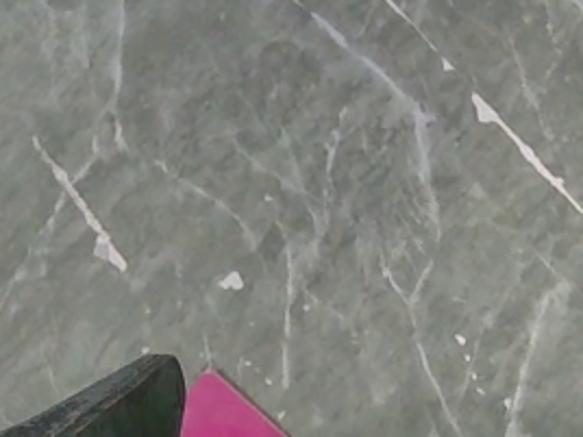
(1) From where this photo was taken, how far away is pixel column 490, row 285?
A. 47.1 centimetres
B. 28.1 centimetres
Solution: A.
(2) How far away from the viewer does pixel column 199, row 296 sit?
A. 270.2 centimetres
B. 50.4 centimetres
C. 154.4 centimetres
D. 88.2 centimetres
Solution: B.
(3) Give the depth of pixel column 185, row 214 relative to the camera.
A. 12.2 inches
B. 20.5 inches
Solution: B.
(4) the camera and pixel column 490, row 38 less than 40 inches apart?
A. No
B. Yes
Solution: B.
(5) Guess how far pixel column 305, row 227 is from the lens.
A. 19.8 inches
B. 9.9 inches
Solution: A.
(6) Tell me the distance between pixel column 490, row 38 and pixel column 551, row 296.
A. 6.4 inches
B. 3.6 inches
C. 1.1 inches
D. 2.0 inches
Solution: A.
